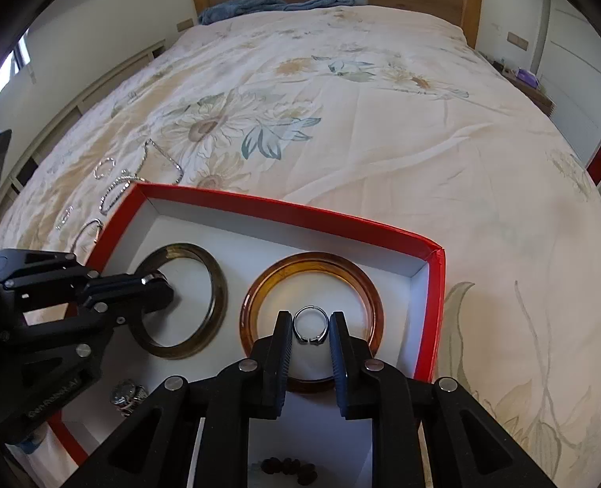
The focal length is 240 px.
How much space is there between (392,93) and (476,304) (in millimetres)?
255

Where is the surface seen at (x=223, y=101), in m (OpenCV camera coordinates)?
(-0.102, -0.187, 0.268)

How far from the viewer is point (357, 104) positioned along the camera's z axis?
0.225 m

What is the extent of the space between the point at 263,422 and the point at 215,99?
35.5 centimetres

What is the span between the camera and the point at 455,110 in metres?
0.213

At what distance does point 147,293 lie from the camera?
0.116 m

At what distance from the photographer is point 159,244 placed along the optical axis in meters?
0.161

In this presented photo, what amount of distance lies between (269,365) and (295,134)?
0.616 feet

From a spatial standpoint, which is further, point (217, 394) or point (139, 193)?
point (139, 193)

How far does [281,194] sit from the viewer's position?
16.8cm

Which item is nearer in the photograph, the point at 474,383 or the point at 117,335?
the point at 474,383

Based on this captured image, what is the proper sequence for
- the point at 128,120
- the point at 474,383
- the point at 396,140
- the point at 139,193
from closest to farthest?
the point at 474,383 → the point at 139,193 → the point at 396,140 → the point at 128,120

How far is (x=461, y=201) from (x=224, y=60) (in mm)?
548

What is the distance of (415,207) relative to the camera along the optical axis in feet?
0.487

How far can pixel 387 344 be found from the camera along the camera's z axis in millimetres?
111

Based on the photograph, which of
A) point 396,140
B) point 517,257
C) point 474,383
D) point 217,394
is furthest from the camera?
point 396,140

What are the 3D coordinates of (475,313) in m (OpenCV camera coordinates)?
(0.100, 0.039, 0.109)

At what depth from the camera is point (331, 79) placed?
275mm

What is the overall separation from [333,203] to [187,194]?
0.095m

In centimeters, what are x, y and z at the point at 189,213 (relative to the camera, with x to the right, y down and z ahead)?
(-7.7, -2.2, 15.6)

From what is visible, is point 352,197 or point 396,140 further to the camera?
point 396,140

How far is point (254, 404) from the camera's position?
0.062 meters

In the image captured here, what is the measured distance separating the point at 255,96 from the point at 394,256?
26.3cm
